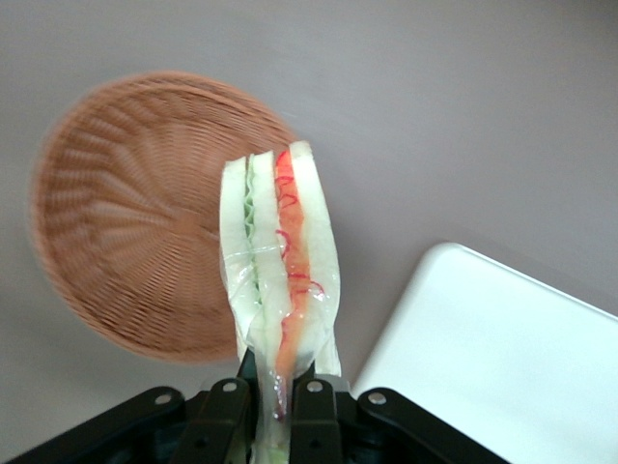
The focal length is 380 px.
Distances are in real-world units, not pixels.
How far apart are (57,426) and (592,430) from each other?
69.9 centimetres

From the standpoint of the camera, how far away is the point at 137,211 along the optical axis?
1.365ft

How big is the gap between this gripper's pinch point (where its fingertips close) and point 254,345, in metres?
0.04

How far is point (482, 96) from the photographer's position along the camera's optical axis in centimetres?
40.3

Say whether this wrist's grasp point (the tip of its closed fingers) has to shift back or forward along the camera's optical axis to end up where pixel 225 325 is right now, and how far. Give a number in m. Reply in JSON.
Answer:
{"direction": "forward", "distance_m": 0.262}

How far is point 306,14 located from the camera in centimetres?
38.4

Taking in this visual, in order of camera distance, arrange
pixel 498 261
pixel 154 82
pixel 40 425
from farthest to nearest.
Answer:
1. pixel 40 425
2. pixel 498 261
3. pixel 154 82

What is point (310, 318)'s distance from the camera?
13.2 cm

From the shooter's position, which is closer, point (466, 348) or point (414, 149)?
point (414, 149)

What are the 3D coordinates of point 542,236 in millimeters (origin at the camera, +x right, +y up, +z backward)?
(271, 1, -437)

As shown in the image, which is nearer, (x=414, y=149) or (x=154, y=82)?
(x=154, y=82)

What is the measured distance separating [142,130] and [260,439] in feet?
1.19

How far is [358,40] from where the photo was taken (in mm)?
389

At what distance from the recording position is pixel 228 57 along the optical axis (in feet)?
1.28

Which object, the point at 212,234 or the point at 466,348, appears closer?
the point at 212,234

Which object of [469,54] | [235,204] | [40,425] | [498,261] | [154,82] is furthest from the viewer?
[40,425]

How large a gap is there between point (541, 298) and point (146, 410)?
477mm

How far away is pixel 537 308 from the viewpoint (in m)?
0.45

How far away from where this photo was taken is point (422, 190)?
42.4 cm

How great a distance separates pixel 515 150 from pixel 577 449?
0.41 m

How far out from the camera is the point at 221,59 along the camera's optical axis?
0.39 metres

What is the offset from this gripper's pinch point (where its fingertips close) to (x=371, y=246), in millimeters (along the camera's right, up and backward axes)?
(82, 41, -274)

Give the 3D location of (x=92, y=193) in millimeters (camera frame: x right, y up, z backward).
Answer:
(-240, 47, -408)

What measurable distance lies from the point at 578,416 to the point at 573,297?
0.17 m

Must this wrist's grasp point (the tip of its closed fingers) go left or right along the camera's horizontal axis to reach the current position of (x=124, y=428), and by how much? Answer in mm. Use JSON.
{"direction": "left", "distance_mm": 36}

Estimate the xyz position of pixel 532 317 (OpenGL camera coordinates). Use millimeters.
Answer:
(271, -99, -457)

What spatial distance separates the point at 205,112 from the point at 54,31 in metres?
0.18
